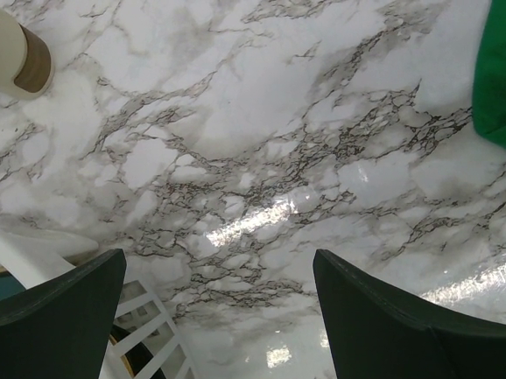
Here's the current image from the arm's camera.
Question: If the gripper were to line up with the green cloth seen at (490, 91), would it shift left or right?
Answer: Pretty sure it's right.

Question: Forward gap along the tool axis between gripper tips and the green cloth seen at (490, 91)? Report lengths in inches.
Answer: 6.5 inches forward.

